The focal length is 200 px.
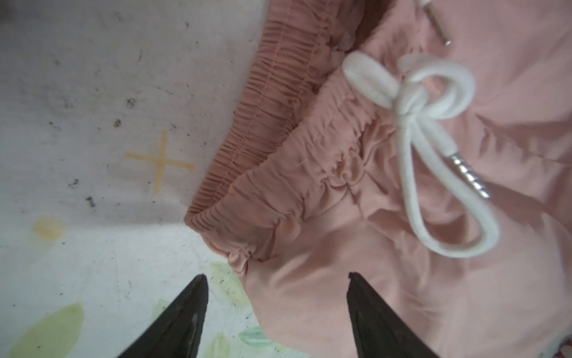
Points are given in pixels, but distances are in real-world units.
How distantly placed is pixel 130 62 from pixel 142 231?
0.083 metres

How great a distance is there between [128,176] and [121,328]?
0.094 meters

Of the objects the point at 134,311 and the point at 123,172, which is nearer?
the point at 123,172

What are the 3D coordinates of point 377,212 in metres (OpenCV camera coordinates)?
(0.048, 0.018, 0.098)

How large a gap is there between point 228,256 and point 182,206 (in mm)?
38

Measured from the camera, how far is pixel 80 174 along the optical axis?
0.100 metres

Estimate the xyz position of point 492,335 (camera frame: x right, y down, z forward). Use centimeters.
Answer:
(12.5, 8.9, 11.8)

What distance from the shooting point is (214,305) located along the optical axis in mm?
138

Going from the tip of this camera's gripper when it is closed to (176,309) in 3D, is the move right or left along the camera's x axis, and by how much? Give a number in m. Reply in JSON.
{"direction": "left", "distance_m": 0.036}

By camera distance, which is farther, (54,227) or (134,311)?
(134,311)

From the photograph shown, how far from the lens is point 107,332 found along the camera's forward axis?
124mm

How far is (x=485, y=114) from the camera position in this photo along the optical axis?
0.349 feet

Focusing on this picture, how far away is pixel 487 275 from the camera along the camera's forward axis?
0.329 feet

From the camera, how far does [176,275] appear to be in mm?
126

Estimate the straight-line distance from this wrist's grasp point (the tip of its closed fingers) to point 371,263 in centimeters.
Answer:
4.9

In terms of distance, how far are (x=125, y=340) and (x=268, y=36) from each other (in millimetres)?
192

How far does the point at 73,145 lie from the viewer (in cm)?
9.7

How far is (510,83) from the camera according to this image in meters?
0.102

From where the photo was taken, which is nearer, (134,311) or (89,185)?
(89,185)

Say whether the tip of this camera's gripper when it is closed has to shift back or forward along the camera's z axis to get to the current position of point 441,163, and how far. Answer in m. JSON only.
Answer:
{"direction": "back", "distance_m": 0.021}

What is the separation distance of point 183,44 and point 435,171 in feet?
0.401

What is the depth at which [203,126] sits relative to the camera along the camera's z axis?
10.9cm

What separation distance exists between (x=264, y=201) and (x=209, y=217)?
0.029 metres

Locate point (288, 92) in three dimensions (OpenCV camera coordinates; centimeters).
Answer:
(0.5, -4.2, 11.1)

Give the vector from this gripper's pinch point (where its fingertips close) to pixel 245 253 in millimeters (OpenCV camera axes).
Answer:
(-17, -12, 11)
